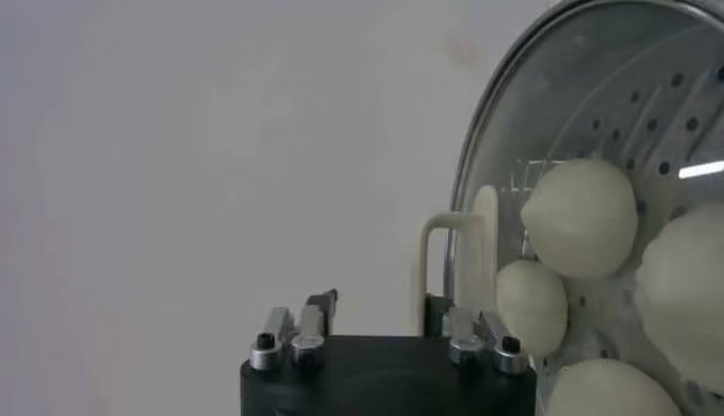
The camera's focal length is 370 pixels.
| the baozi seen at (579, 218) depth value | 22.2 cm |
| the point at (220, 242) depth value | 51.0 cm |
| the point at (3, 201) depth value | 49.0 cm |
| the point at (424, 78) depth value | 54.7 cm |
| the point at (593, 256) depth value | 22.6 cm |
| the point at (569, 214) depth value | 22.4 cm |
